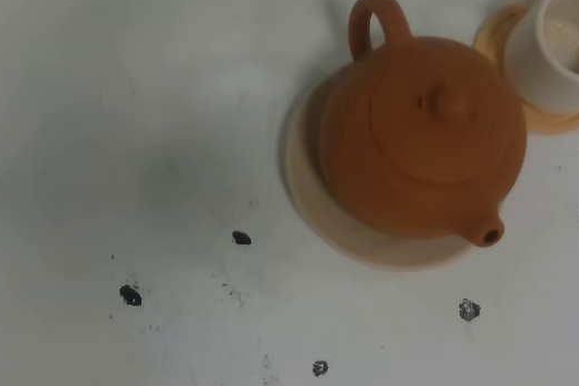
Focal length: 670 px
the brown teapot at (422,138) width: 3 inches
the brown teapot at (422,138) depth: 11 inches
